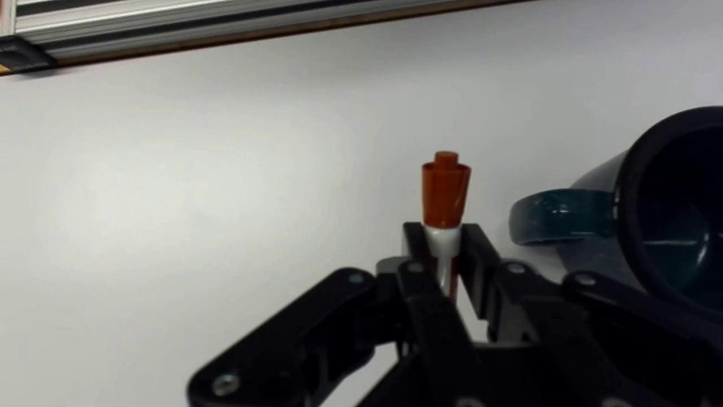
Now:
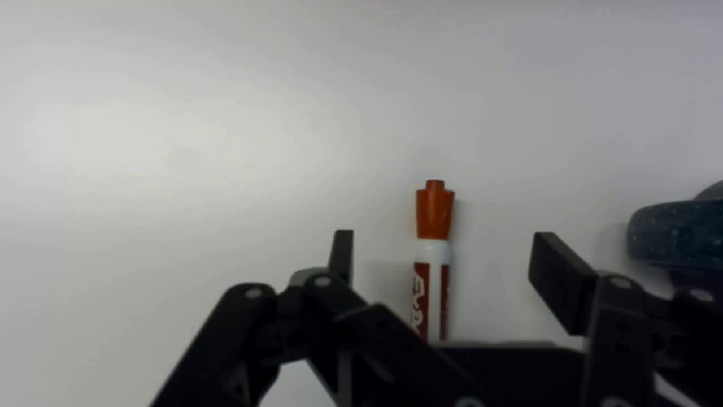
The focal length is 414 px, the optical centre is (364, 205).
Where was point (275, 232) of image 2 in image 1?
[268, 260]
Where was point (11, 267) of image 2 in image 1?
[95, 311]
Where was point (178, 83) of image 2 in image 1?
[189, 167]
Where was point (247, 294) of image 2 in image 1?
on the gripper
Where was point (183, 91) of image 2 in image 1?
[194, 172]
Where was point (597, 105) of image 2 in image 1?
[486, 133]
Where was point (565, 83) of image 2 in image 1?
[460, 121]
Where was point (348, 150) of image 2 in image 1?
[311, 195]
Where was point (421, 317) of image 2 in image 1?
hidden
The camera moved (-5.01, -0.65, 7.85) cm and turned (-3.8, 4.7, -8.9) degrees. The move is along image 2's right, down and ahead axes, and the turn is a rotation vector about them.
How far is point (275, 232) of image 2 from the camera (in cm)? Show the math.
Same point in image 1: (268, 260)
Lens distortion: small
Corrected for the turn = (268, 260) rotated by (3.8, -4.7, 8.9) degrees = (227, 215)
Shift in x = 227 - 275 = -48 px
Pixels from centre = 227 - 364 = -137 px
Depth = (focal length × move right - pixels from centre × move ahead) / shift = (414 × (-5.01) - (-137) × 7.85) / (-48) = (-2074.14 - (-1075.45)) / (-48) = -998.69 / (-48) = 20.8 cm
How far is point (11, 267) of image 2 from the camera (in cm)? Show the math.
Same point in image 1: (95, 311)
Lens distortion: small
Corrected for the turn = (95, 311) rotated by (3.8, -4.7, 8.9) degrees = (36, 240)
Shift in y = 240 - 267 = -27 px
Pixels from centre = 240 - 205 = 35 px
Depth = (focal length × move down - pixels from centre × move ahead) / shift = (414 × (-0.65) - 35 × 7.85) / (-27) = (-269.1 - 274.75) / (-27) = -543.85 / (-27) = 20.1 cm
